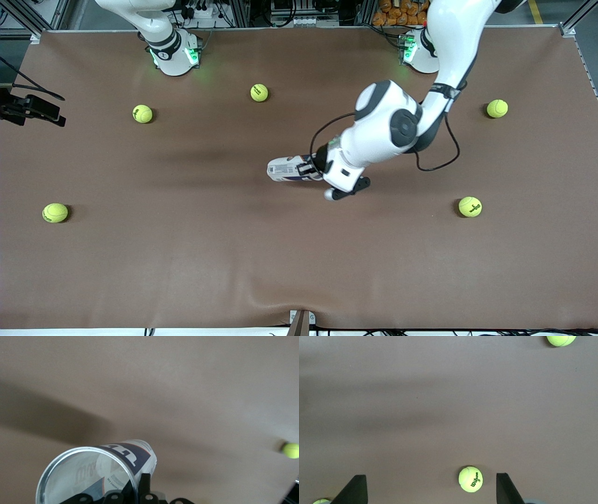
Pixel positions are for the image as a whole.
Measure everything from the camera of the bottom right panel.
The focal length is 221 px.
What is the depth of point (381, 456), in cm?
64.7
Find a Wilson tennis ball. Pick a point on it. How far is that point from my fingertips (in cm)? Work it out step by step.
Where the fingertips would meet: pixel (432, 476), depth ≈ 16.4 cm
Wilson tennis ball: pixel (470, 479), depth ≈ 59.7 cm
Forward = object depth - fingertip depth = 59.7 - 16.4 = 43.3 cm
Right of the fingertips ≈ 7.6 cm
Down from the fingertips ≈ 16.6 cm
Straight-line distance = √(forward² + right² + down²) = √(43.3² + 7.6² + 16.6²) = 47.0 cm
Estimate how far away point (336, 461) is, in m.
0.654
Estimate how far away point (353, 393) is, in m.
0.609
